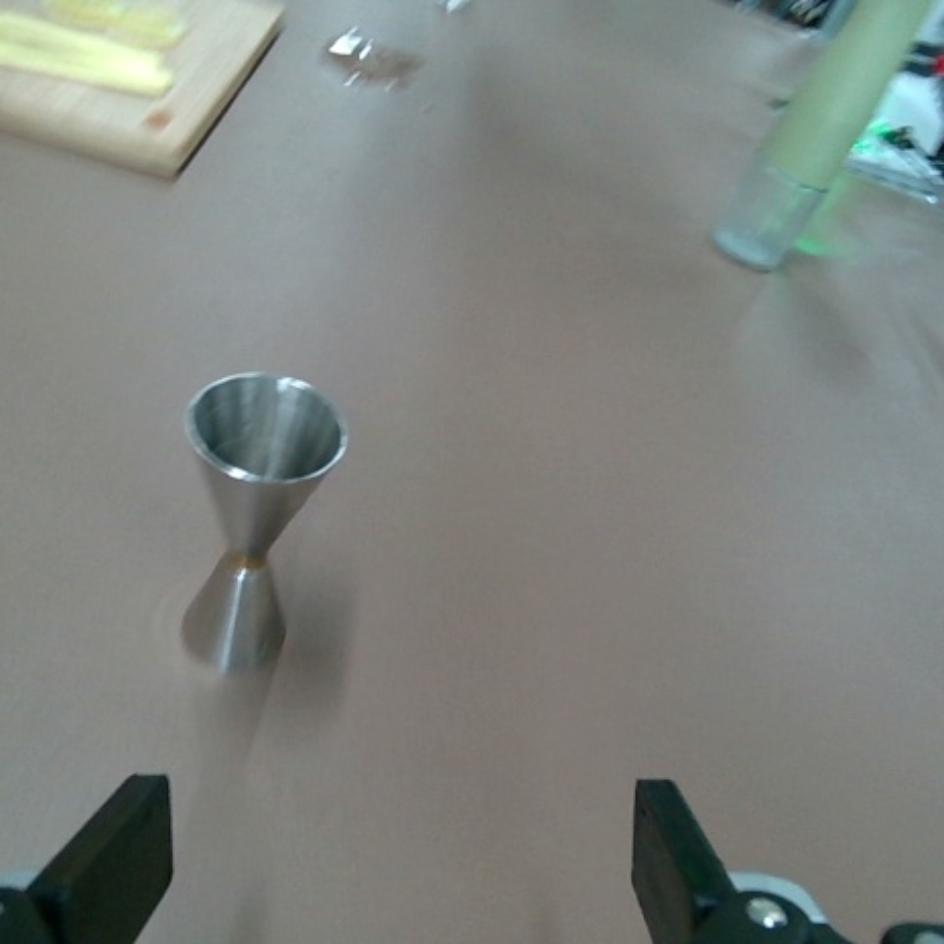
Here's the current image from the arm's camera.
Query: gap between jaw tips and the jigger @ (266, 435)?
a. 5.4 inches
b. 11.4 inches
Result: a
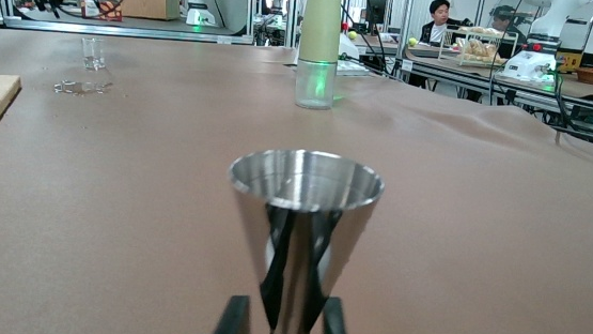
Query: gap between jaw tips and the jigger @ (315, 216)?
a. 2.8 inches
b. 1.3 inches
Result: a
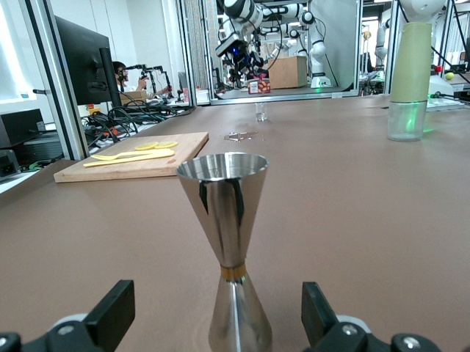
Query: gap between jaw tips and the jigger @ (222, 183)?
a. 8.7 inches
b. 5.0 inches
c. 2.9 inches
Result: c
